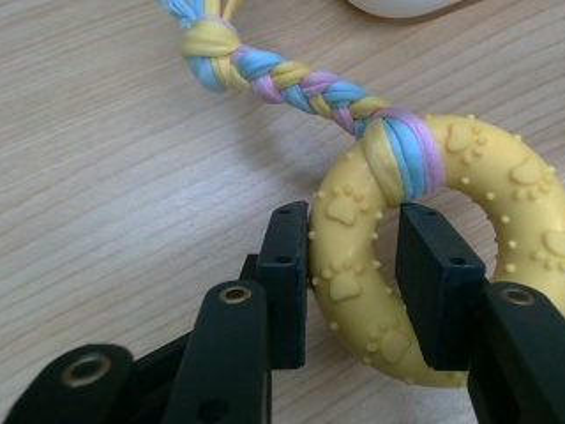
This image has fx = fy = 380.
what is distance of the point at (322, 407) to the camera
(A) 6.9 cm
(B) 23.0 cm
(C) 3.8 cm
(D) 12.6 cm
D
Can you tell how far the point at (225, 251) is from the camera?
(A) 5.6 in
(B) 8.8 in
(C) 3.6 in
A
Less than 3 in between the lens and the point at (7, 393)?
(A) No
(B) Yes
A
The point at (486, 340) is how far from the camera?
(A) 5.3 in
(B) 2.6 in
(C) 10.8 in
B
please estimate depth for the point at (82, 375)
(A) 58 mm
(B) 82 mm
A
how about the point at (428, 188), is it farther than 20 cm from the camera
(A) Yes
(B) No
B
